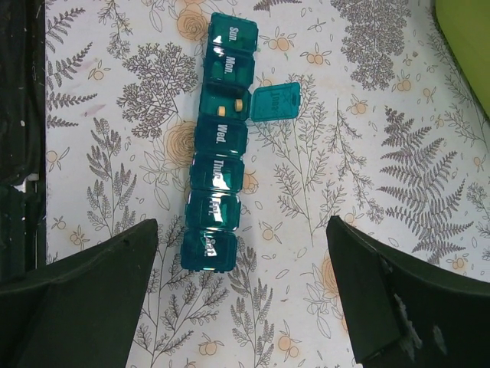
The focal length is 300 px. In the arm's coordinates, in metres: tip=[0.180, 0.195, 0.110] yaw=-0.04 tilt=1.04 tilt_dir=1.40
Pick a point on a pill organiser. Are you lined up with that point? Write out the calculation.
Pill organiser: pixel (227, 103)
Spot straight below the gripper: (221, 228)
Gap right in the image ≈ 0.003 m
Gap up in the image ≈ 0.096 m
Image right, in the arm's axes = (cos(yaw), sin(yaw)) = (cos(-0.04), sin(-0.04)) = (0.999, -0.040)
Image up, in the arm's axes = (-sin(yaw), cos(yaw)) = (0.040, 0.999)
Move = gap right × image right + gap up × image up = 0.003 × (0.999, -0.040) + 0.096 × (0.040, 0.999) = (0.007, 0.096) m
Target = tip + move = (0.180, 0.195) + (0.007, 0.096) = (0.187, 0.291) m
Length of the move = √(0.007² + 0.096²) = 0.096 m
Lined up (within 0.02 m)? 0.096 ≥ 0.02, so no
